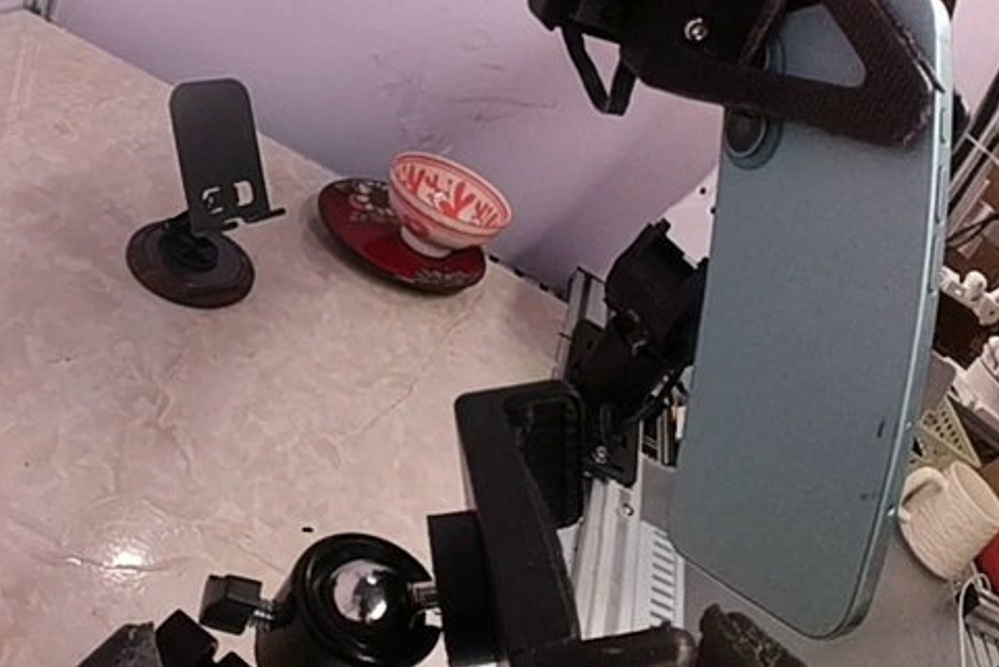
Estimate the straight-line distance from the gripper tips to the phone at (821, 300). Roughly is fine. 113 mm
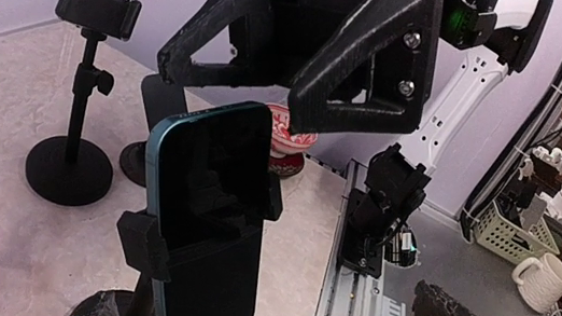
Estimate the straight-line distance from the gripper tips to the tall clamp stand at (69, 170). Roughly is fine. 395 mm
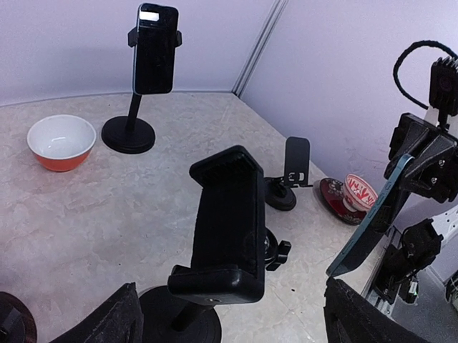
Estimate the straight-line distance from the gripper tips to the stand at (127, 135). Roughly is fine. 438 mm
